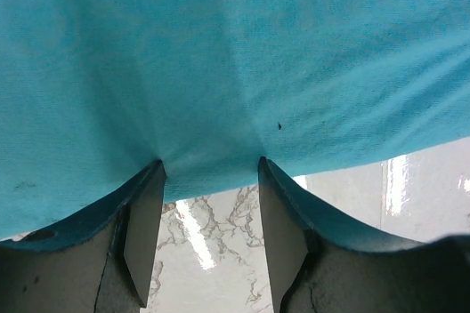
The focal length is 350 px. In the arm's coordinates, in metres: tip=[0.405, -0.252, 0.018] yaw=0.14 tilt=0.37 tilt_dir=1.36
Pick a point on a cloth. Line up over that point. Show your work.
Cloth: at (99, 44)
Where the gripper would land: (207, 164)
Error right in the picture ≈ -0.037 m
Error up in the picture ≈ 0.056 m
Picture right, in the arm's axes = (cos(yaw), sin(yaw)) = (cos(0.14), sin(0.14)) = (0.990, 0.140)
Picture up, in the arm's axes = (-sin(yaw), cos(yaw)) = (-0.140, 0.990)
Move = error right * picture right + error up * picture up = -0.037 * (0.990, 0.140) + 0.056 * (-0.140, 0.990) = (-0.044, 0.050) m
Target = tip + move = (0.405, -0.252) + (-0.044, 0.050) = (0.361, -0.202) m
Distance to move = sqrt((-0.044)^2 + 0.050^2) = 0.067 m
Lined up to begin with (within 0.02 m)? 0.067 >= 0.02, so no
